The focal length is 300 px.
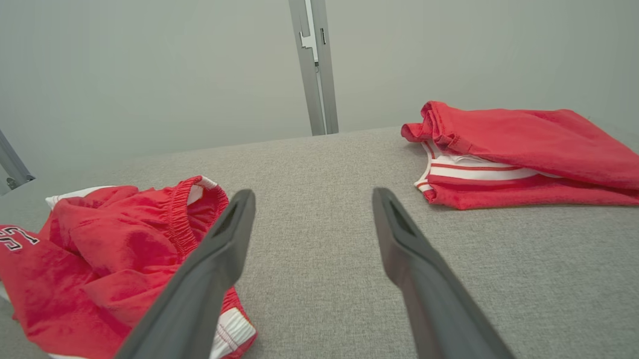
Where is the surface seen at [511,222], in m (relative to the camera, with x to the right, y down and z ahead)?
(0.166, 0.037, 0.266)

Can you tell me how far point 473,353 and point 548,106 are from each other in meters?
0.890

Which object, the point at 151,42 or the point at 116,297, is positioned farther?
the point at 151,42

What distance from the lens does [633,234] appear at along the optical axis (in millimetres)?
242

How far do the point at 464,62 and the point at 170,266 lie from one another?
734mm

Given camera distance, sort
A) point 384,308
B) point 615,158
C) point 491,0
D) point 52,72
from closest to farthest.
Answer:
point 384,308
point 615,158
point 491,0
point 52,72

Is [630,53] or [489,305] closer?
[489,305]

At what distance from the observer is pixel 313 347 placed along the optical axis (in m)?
0.201

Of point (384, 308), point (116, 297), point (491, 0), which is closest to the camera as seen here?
point (116, 297)

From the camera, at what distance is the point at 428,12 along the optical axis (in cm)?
64.7

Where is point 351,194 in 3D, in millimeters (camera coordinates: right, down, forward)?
(35, 16, 327)

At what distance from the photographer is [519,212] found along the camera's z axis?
274mm

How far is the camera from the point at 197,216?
30.7cm

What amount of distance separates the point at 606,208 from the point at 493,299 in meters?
0.153

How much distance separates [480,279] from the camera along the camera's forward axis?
0.742 feet

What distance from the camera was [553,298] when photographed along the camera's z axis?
8.19 inches

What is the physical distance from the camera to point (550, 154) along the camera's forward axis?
0.905 feet

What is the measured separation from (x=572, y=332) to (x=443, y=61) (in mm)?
643

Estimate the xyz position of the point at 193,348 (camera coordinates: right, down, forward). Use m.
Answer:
(-0.026, 0.035, 0.060)

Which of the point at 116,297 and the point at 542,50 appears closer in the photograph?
the point at 116,297

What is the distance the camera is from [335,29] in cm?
67.2

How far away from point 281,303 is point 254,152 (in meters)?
0.289

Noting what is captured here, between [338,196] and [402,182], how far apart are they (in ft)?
0.238
